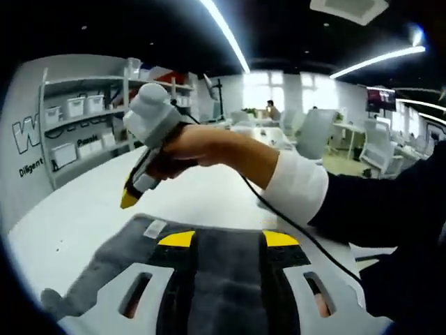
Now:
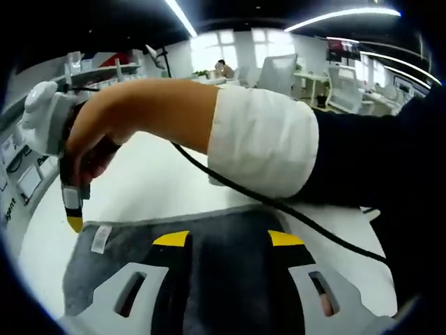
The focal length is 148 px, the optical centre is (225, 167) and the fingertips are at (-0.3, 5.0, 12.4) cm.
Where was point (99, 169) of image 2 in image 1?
[174, 174]
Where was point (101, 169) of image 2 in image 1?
[175, 174]
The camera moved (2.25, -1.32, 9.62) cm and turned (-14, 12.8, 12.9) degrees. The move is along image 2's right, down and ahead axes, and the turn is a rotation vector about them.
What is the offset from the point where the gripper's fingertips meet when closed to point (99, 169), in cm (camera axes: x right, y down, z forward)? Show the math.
Same point in image 1: (174, 174)
Lens distortion: too large to triangulate
Depth by eye ≈ 13.9 cm
Right of the camera ≈ -16.3 cm
Down from the camera ≈ 0.3 cm
Offset = (right, down, depth) - fingertips = (-16.3, 0.3, 13.9) - (-0.3, 5.0, 12.4) = (-16.0, -4.7, 1.5) cm
Between the fingers? no
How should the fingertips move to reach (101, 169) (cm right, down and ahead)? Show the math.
Same point in image 1: (175, 174)
Lens distortion: too large to triangulate
Depth by eye ≈ 14.2 cm
Right of the camera ≈ -16.1 cm
Down from the camera ≈ 0.3 cm
Offset = (right, down, depth) - fingertips = (-16.1, 0.3, 14.2) - (-0.3, 5.0, 12.4) = (-15.8, -4.7, 1.8) cm
Between the fingers? no
